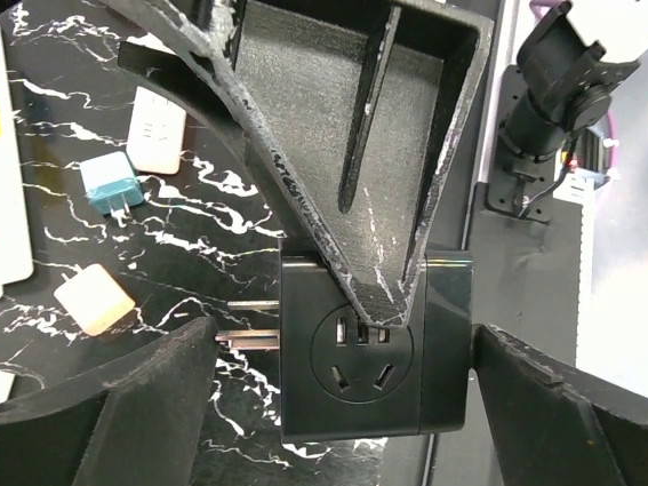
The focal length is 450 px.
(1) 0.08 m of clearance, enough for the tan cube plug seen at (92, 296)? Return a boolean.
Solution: True
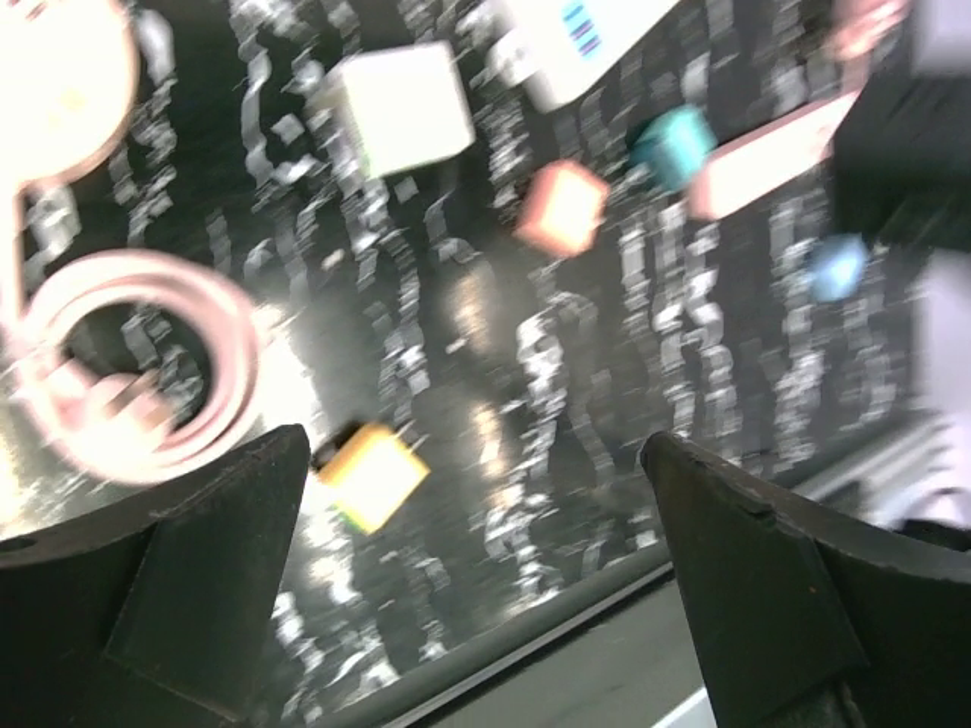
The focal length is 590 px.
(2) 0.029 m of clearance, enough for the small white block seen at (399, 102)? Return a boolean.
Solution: False
